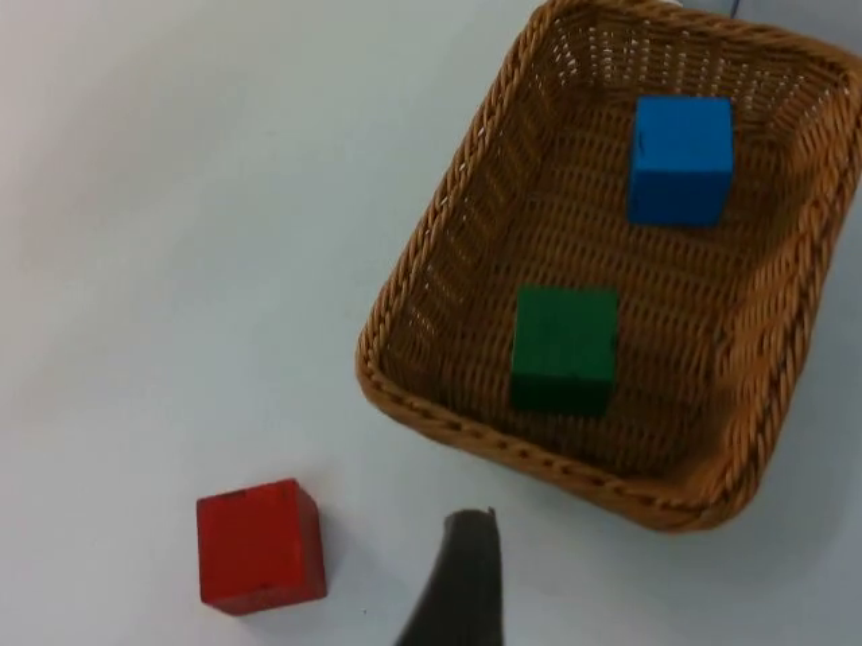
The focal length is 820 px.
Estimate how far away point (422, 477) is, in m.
0.44
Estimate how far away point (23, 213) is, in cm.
54.5
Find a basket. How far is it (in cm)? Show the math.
Position in the image: (433, 268)
Edge pixels: (449, 167), (816, 317)
Size in pixels = sqrt((816 - 449)^2 + (317 - 167)^2) = 396 px
Physical size ≈ 19.8 cm
Distance from the camera = focal length * physical size / size in pixels = 820 * 19.8 / 396 = 41.0 cm
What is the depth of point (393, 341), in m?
0.41
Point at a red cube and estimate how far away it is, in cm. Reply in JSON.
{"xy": [260, 545], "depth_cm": 38.4}
